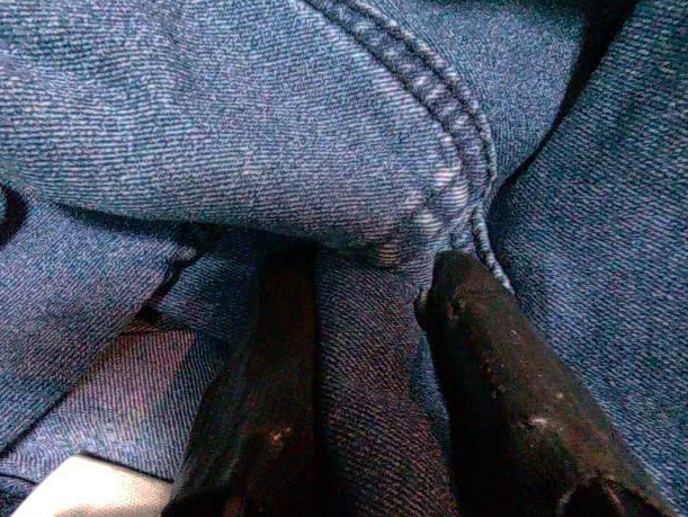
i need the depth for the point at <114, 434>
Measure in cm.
The camera is 9.1cm from the point at <114, 434>.
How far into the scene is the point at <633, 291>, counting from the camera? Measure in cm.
It's roughly 8.6cm from the lens.
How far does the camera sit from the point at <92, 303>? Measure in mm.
86mm or so.
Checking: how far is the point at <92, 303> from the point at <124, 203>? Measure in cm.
Straight line: 3.3cm.
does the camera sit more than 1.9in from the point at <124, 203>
Yes
